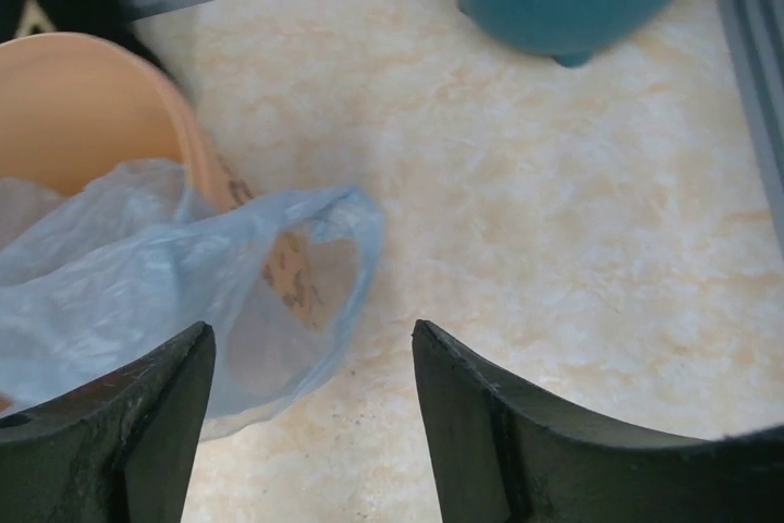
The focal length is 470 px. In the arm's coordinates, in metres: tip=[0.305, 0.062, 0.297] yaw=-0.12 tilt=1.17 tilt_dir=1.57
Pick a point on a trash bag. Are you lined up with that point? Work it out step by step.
Trash bag: pixel (32, 286)
Going straight down, the gripper lands at: (405, 377)
Error right in the picture: about -0.132 m
Error up in the picture: about 0.025 m
Picture right, in the arm's axes = (cos(yaw), sin(yaw)) = (cos(-0.12), sin(-0.12)) = (0.993, -0.120)
Picture up, in the arm's axes = (-sin(yaw), cos(yaw)) = (0.120, 0.993)
Move = error right * picture right + error up * picture up = -0.132 * (0.993, -0.120) + 0.025 * (0.120, 0.993) = (-0.128, 0.041) m
Goal = tip + move = (0.305, 0.062) + (-0.128, 0.041) = (0.177, 0.103) m
Length of the move = sqrt((-0.128)^2 + 0.041^2) = 0.134 m
Lined up (within 0.02 m)? 0.134 >= 0.02, so no
